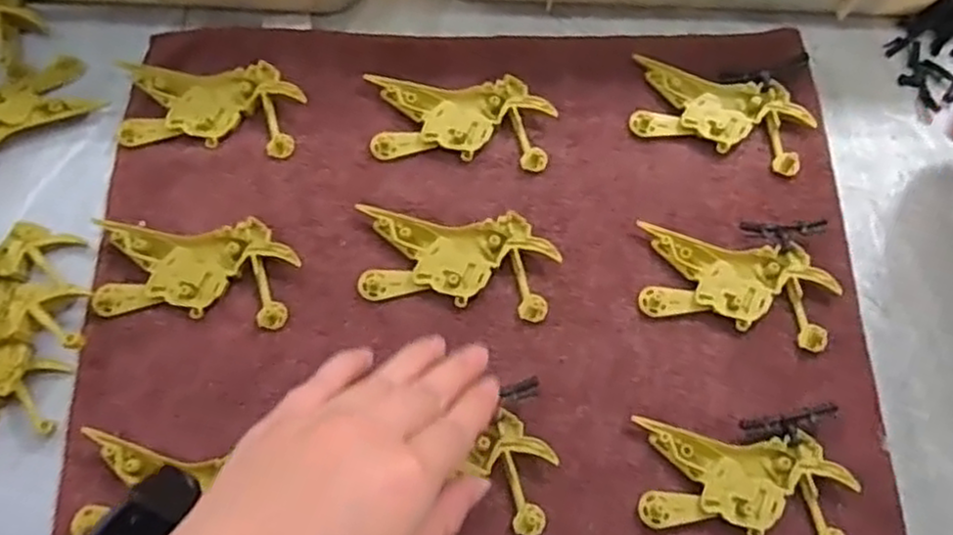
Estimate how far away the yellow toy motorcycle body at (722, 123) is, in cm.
42.8
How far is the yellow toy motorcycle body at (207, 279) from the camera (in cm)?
38.1
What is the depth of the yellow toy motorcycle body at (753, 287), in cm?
39.1
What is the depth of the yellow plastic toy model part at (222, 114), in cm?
41.6
